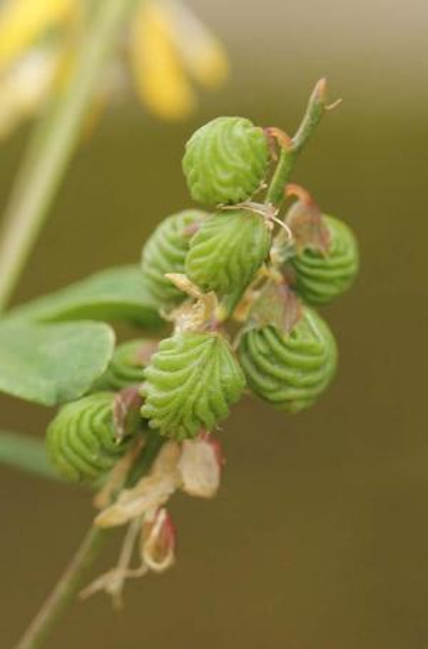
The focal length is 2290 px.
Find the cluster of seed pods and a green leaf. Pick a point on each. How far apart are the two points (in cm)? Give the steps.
Cluster of seed pods: at (201, 314), depth ≈ 6.3 cm
Green leaf: at (97, 300), depth ≈ 8.0 cm
Difference across the image ≈ 0.4 cm
Depth difference = 8.0 − 6.3 = 1.7 cm
Straight-line distance = √(difference across the image² + depth difference²) = √(0.4² + 1.7²) = 1.7 cm
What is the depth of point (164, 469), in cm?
6.7
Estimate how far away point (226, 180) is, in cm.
6.1
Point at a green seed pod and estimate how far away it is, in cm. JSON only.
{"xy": [190, 384], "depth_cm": 6.2}
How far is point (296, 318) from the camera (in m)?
0.07
